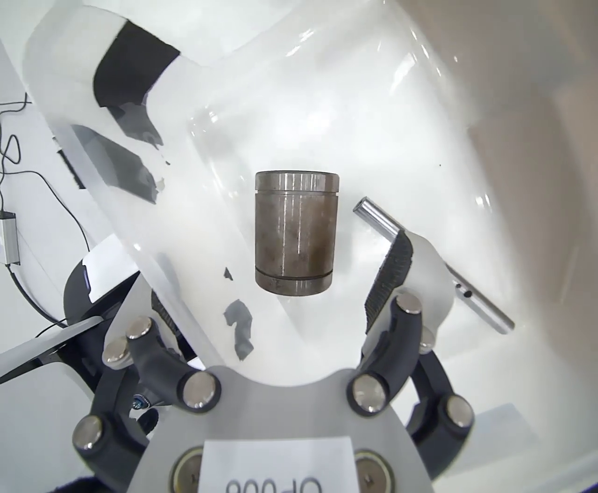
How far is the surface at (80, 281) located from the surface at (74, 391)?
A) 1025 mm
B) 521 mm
B) 521 mm
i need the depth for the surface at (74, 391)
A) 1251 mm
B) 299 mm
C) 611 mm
B) 299 mm
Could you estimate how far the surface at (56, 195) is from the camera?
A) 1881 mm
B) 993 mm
B) 993 mm
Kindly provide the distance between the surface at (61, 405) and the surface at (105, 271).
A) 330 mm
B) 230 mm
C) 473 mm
C) 473 mm
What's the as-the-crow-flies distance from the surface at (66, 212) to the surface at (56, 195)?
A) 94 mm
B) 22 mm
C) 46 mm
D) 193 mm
A) 94 mm
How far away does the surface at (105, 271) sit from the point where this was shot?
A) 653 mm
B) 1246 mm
A) 653 mm
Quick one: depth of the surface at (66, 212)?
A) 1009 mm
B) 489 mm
A) 1009 mm
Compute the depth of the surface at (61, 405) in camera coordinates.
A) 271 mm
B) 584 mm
A) 271 mm
